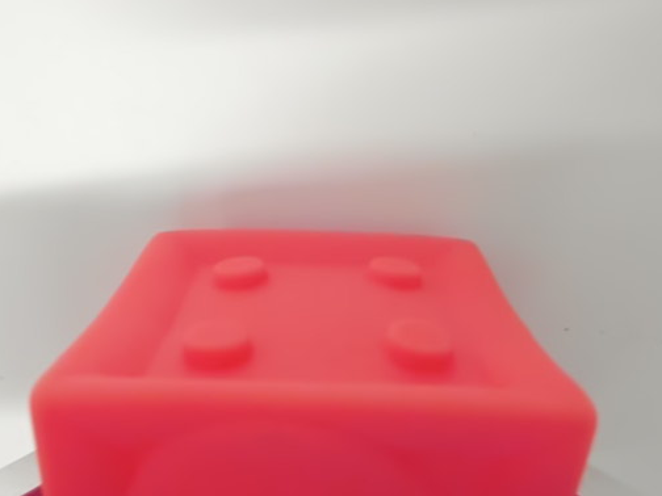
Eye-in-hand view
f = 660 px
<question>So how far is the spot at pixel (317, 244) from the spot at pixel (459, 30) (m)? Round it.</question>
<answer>About 0.04 metres, straight-line.</answer>
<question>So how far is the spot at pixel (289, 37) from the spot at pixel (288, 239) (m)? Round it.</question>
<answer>About 0.03 metres, straight-line.</answer>
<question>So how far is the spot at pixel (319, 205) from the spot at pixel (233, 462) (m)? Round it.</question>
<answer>About 0.06 metres, straight-line.</answer>
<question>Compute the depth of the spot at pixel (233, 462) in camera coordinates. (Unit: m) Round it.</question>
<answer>About 0.07 metres.</answer>
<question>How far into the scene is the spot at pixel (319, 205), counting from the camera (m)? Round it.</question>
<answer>Roughly 0.11 metres.</answer>
